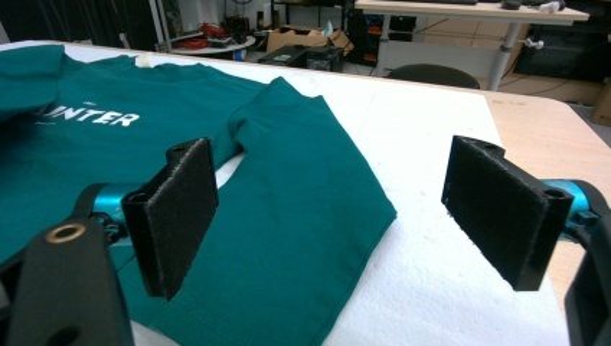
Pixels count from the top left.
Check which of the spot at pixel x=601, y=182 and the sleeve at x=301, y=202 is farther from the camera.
The spot at pixel x=601, y=182

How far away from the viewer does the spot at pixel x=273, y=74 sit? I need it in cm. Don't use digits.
Forty-three centimetres

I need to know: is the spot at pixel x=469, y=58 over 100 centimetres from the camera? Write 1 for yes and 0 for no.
1

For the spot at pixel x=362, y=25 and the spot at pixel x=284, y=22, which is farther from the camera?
The spot at pixel x=284, y=22

